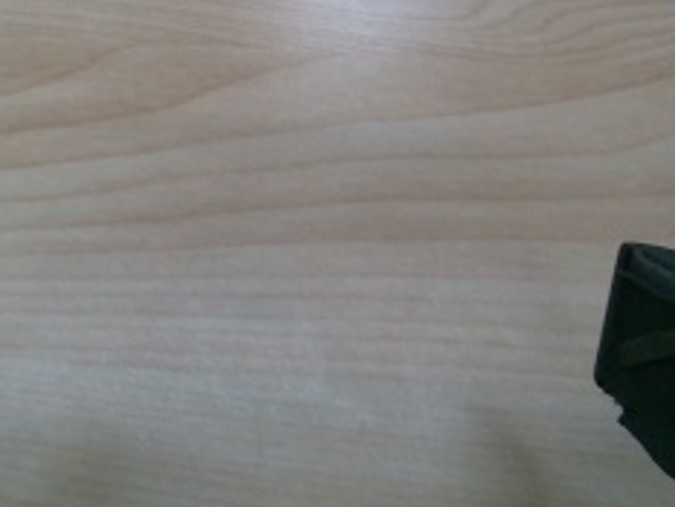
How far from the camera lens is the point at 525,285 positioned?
134 mm

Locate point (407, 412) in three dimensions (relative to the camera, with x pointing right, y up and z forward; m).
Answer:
(0.012, -0.029, 0.119)

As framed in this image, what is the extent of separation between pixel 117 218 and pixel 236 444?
5.4 cm

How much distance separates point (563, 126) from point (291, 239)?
7.1 cm

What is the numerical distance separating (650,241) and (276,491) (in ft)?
0.30

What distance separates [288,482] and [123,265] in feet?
0.18

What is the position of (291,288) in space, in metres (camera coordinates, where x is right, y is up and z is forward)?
(-0.010, -0.007, 0.128)

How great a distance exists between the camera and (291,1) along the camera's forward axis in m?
0.17

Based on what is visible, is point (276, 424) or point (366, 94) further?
point (366, 94)

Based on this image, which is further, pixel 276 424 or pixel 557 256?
pixel 557 256

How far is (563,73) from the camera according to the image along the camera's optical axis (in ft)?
0.53

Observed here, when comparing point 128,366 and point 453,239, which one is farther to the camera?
point 453,239

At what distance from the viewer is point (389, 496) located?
4.41 inches

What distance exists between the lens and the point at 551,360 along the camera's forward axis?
0.13 metres

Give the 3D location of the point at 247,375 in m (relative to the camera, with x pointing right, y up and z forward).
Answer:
(-0.017, -0.023, 0.119)

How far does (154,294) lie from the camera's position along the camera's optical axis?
0.12m

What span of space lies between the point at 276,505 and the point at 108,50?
0.12 m

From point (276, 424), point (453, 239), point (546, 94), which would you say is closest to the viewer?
point (276, 424)

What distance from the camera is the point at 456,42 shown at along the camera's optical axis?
0.542 feet

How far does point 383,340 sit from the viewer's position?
0.410ft

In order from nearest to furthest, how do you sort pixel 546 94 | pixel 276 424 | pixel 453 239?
1. pixel 276 424
2. pixel 453 239
3. pixel 546 94

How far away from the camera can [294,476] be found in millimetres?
111

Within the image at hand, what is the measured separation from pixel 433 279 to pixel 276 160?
4.3 centimetres
